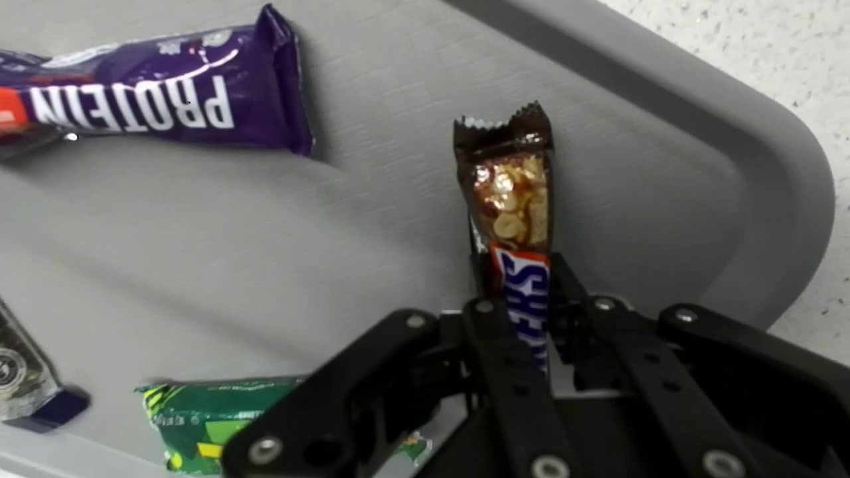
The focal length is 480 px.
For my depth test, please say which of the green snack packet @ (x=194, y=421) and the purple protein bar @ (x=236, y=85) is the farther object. the green snack packet
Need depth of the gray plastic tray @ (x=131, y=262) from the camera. approx. 8.1 in
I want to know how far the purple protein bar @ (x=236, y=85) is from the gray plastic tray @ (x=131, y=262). approx. 4.0 in
